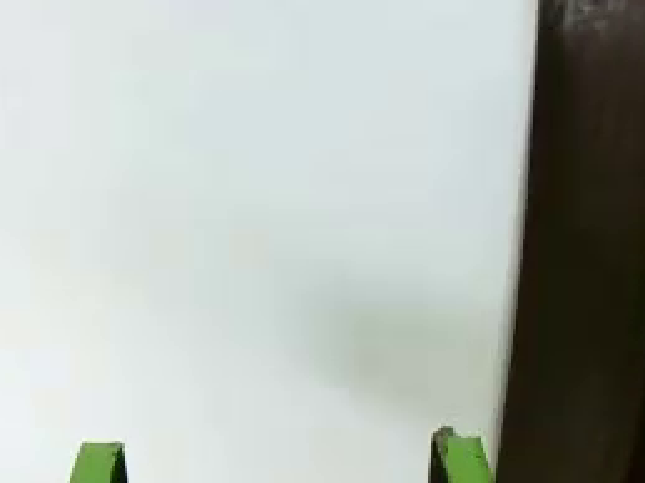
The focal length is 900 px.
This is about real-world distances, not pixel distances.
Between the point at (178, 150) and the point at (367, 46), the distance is 5.8 cm.
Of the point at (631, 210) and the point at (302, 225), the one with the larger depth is the point at (302, 225).
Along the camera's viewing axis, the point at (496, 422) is 21.9 cm out.
